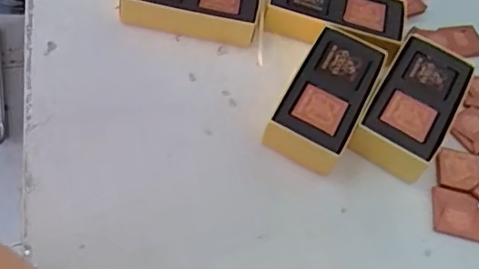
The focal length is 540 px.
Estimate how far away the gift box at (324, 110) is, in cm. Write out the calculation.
Endpoints: (359, 38), (293, 160)
True size ≈ 10.7 cm
Size in pixels = sqrt((359 - 293)^2 + (160 - 38)^2) = 139 px
Distance = focal length * true size / size in pixels = 540 * 10.7 / 139 = 41.6 cm
